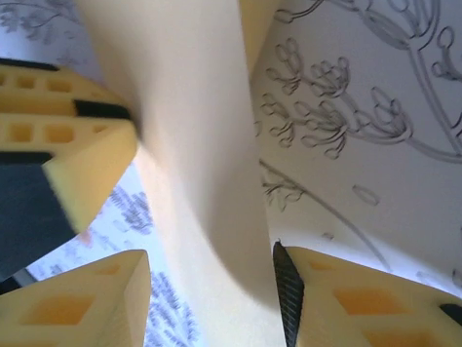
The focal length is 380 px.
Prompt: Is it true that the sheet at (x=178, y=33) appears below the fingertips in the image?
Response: no

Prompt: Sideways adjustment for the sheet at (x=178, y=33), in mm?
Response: left: 10

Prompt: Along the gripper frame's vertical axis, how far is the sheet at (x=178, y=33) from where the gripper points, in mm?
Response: up: 46

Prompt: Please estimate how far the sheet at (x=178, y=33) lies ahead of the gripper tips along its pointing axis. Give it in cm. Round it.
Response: 5

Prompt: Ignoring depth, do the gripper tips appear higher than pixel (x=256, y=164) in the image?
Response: no

